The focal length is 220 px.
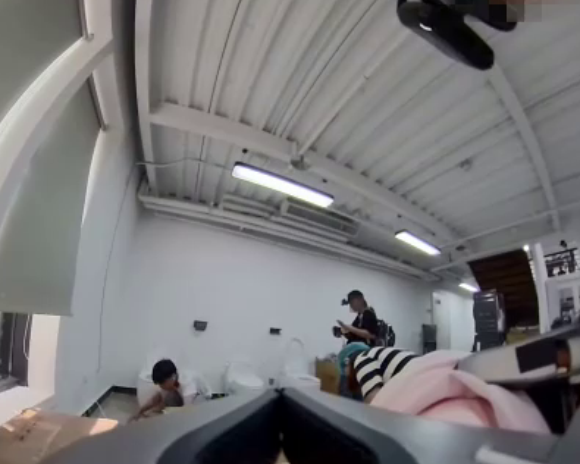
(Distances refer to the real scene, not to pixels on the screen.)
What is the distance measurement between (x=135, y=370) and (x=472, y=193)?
466.6cm

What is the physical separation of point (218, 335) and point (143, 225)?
5.901 feet

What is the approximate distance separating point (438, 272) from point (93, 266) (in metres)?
5.776

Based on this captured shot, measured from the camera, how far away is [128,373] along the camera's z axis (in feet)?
6.161

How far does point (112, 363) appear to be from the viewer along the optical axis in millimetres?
1781

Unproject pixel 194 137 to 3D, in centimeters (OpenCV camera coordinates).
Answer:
(-92.3, -97.8, 209.1)

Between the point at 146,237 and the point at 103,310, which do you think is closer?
the point at 103,310

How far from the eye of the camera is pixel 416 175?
2.380 m

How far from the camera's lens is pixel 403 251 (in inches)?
159.40

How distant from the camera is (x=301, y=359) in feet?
8.901

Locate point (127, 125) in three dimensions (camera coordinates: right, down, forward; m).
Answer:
(-1.337, -0.976, 1.586)

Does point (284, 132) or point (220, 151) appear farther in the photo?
point (220, 151)

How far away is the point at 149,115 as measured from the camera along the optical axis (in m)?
1.585

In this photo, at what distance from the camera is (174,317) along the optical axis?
239.2 cm

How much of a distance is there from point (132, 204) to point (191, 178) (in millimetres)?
782

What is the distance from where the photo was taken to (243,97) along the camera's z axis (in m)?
1.714

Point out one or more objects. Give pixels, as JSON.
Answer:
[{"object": "cloth", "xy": [454, 394]}]
